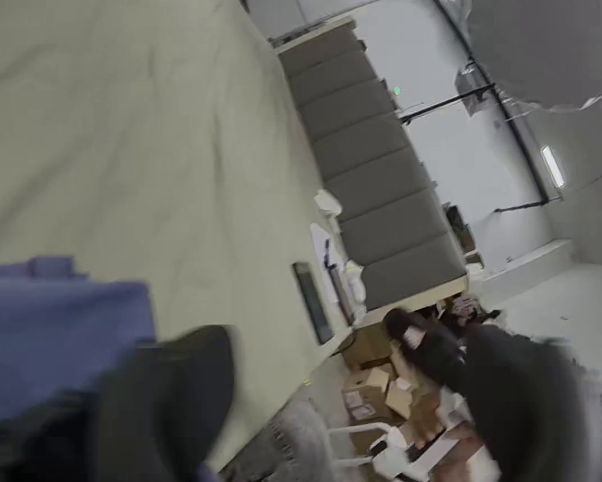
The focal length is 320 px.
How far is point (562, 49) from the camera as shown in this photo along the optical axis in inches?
34.63

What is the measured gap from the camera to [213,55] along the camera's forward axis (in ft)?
1.841

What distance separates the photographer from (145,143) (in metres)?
0.314

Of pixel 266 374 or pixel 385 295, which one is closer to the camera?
pixel 266 374

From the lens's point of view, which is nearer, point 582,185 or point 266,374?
point 266,374

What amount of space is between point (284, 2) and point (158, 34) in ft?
9.250

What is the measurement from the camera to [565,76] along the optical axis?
91.6 centimetres

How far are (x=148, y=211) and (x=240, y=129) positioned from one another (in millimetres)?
350

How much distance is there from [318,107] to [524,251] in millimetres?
7778

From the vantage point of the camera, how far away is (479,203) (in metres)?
6.500

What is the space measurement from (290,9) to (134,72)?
2838 millimetres

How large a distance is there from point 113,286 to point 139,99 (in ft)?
0.721

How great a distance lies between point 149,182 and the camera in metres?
0.306

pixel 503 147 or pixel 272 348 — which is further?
pixel 503 147

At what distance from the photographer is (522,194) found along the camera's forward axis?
20.136ft

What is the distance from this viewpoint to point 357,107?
42.27 inches

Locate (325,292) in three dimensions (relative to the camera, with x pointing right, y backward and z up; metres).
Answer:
(0.054, -0.719, -0.118)

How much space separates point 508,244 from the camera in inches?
264.75

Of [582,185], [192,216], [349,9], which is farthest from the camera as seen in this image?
[582,185]

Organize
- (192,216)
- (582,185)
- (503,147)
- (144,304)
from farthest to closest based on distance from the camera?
(503,147) → (582,185) → (192,216) → (144,304)

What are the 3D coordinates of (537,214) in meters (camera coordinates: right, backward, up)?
(5.870, -6.444, 0.463)

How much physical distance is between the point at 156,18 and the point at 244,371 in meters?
0.508

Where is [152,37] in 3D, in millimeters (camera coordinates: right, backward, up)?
(-227, -365, 278)
